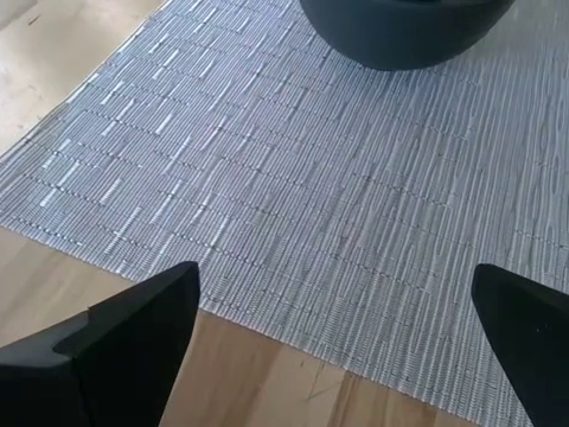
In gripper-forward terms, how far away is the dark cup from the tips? 140 mm.
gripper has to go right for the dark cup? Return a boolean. True
